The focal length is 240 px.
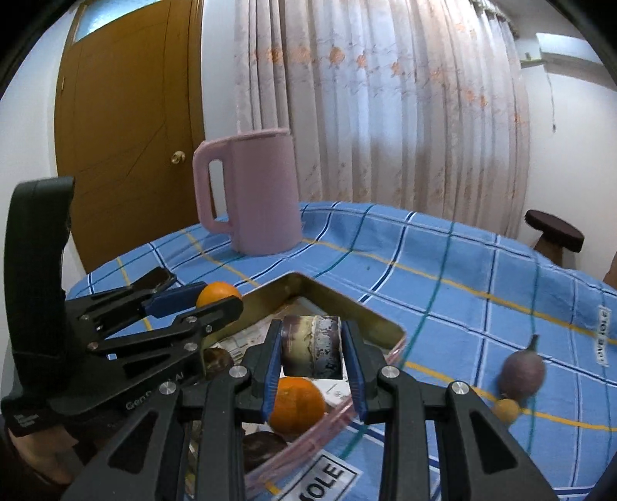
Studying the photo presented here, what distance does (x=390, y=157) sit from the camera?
3.502 ft

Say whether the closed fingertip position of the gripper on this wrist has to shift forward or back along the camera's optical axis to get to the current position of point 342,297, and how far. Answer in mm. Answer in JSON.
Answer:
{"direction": "forward", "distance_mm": 94}

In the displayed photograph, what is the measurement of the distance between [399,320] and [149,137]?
3.581ft

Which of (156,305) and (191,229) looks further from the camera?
(191,229)

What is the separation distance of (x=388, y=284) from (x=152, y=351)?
28.3 cm

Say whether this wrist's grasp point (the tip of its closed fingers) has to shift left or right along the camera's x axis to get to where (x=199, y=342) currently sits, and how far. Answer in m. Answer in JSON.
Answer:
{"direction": "left", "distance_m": 0.057}

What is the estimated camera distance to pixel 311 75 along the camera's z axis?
765mm

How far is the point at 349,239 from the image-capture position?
1.332ft

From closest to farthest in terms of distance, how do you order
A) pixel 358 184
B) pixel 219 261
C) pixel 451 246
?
pixel 451 246, pixel 219 261, pixel 358 184

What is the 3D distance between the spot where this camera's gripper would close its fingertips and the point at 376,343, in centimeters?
10.8

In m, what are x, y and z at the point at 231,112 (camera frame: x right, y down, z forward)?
(-0.311, -0.602, 0.754)

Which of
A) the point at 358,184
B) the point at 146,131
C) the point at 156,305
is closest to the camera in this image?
the point at 156,305

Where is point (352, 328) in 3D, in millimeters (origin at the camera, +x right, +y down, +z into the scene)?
(19, 29, 106)

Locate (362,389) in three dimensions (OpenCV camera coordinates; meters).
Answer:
(0.018, 0.042, 0.071)

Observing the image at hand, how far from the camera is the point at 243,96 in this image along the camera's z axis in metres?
0.714

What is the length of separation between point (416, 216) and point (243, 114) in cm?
76.6

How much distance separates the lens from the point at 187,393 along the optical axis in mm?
67

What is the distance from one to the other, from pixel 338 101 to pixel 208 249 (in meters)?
0.864

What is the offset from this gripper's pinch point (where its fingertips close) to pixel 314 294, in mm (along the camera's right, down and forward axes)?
(3, -5, 130)

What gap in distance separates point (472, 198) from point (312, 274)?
1571 mm

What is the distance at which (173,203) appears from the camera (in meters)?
0.903

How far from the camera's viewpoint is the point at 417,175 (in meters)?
1.164

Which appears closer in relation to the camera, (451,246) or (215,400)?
(215,400)

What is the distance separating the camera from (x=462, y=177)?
1216 mm

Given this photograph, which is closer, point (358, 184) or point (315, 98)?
point (315, 98)

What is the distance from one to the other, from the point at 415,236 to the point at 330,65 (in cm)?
94.8

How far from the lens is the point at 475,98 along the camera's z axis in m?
0.983
